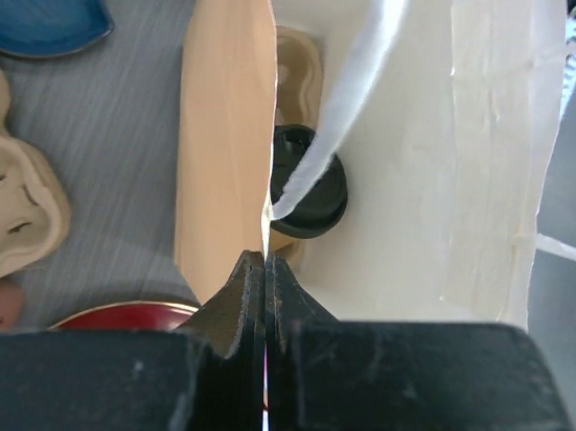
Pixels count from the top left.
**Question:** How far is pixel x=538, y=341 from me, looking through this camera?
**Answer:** 490 millimeters

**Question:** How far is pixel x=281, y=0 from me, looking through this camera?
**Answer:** 319 millimeters

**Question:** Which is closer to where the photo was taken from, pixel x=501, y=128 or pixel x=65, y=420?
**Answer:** Pixel x=65, y=420

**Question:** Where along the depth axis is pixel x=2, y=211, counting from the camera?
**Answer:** 344 millimeters

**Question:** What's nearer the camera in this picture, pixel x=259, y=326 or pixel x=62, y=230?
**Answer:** Pixel x=259, y=326

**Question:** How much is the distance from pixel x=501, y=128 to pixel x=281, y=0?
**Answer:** 193 millimeters

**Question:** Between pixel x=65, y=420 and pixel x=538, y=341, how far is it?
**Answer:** 570 millimeters

